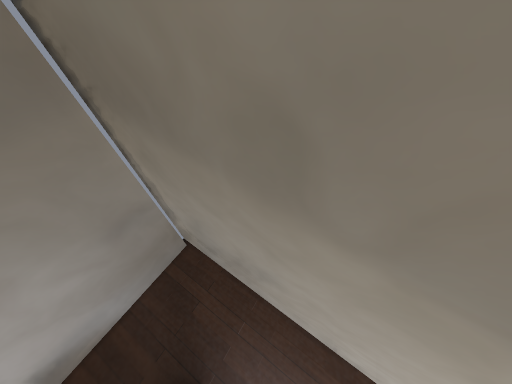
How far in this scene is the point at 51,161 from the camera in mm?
918

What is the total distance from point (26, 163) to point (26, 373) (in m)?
1.727

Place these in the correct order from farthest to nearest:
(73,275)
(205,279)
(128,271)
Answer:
(205,279)
(128,271)
(73,275)

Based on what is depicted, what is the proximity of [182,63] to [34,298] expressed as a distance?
1.740 meters

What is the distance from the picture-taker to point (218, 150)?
1.922ft

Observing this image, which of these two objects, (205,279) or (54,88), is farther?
(205,279)

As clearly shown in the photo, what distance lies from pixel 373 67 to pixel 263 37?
0.562ft

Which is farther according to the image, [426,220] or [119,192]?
[119,192]

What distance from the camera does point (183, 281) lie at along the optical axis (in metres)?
2.324

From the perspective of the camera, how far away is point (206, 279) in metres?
2.351

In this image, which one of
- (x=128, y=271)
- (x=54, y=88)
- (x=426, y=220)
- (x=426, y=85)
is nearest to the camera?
(x=426, y=85)

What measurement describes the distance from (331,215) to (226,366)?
228.5 centimetres

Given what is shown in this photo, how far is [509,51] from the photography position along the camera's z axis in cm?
17.9

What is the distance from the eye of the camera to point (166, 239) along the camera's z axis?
2.098m

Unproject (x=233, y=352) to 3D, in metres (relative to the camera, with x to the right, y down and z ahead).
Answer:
(-0.239, 1.706, 1.963)

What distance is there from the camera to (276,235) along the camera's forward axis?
781 mm

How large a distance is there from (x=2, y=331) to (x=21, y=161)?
1112 mm

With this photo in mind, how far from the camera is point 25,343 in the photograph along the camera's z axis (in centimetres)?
126.6

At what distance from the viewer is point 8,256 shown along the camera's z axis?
37.64 inches

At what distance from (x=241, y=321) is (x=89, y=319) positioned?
1454 mm

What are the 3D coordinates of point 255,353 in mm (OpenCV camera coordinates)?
(-5, 1721, 1968)

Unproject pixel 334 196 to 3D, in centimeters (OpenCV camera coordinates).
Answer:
(18.7, 1.1, 44.0)
